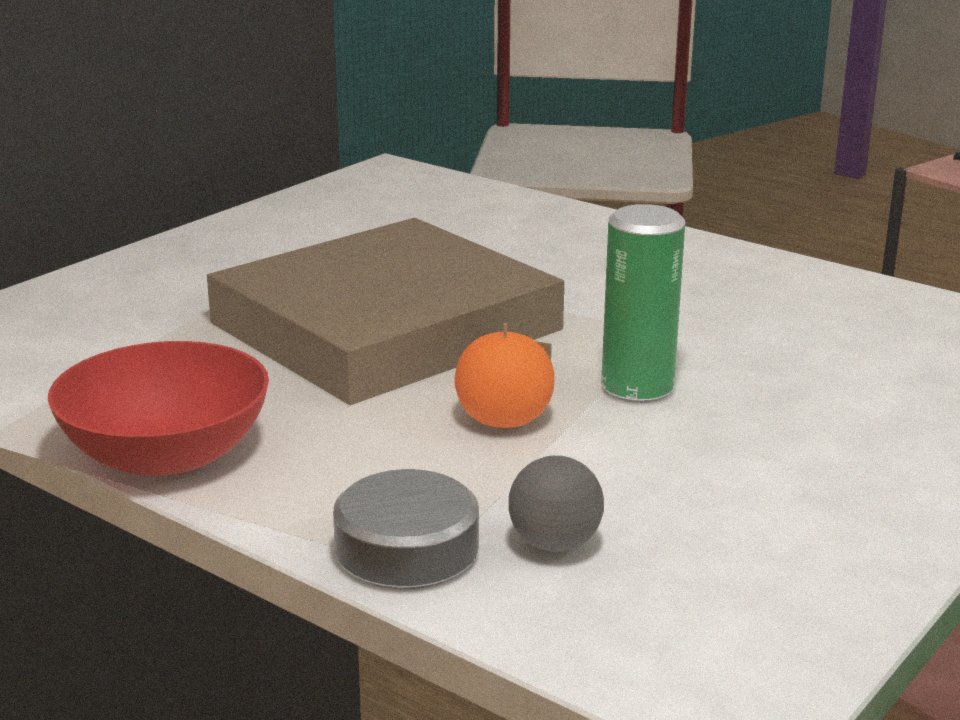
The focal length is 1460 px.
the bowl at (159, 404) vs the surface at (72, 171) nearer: the bowl at (159, 404)
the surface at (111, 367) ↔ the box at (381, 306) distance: 20.6 centimeters
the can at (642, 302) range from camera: 100.7 centimeters
